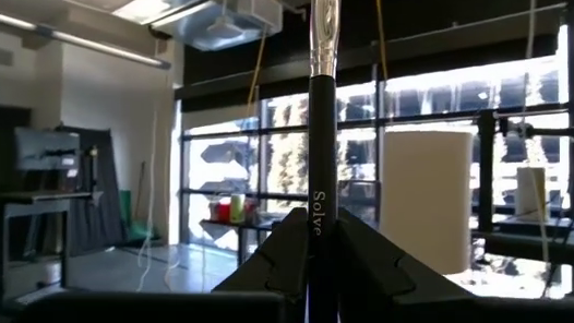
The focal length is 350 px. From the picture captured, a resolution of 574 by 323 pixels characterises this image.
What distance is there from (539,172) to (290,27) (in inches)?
129.51

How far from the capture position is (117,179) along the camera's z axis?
472.2cm

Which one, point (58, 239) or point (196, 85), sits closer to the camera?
point (58, 239)

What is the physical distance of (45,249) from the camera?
331.4 centimetres

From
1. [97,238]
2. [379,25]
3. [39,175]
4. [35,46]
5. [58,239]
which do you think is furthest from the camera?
[97,238]

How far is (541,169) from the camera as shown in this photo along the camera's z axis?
132.2cm

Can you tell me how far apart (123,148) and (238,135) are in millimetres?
1522

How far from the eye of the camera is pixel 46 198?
267.1 cm

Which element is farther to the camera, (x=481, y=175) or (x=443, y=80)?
(x=443, y=80)

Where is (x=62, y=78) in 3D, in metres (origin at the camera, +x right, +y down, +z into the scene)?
(-2.564, -0.953, 3.973)

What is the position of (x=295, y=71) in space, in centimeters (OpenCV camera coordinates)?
(9.1, -103.6, 407.0)

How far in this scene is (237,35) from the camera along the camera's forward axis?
3.919 m

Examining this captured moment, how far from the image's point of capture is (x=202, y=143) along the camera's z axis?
4.998 m

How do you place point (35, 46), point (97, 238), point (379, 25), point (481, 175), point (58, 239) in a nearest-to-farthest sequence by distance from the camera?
point (481, 175) < point (58, 239) < point (379, 25) < point (35, 46) < point (97, 238)

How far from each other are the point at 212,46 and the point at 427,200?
399.6cm

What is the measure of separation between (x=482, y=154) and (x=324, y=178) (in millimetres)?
1261

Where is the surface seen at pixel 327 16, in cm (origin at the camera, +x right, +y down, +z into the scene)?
(1.2, -4.2, 10.2)

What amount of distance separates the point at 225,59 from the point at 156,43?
0.877 m

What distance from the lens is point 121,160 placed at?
466.2cm

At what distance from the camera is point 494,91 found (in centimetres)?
308.2

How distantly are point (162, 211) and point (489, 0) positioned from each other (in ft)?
14.811

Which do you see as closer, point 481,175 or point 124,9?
point 481,175

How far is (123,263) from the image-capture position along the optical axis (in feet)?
13.661
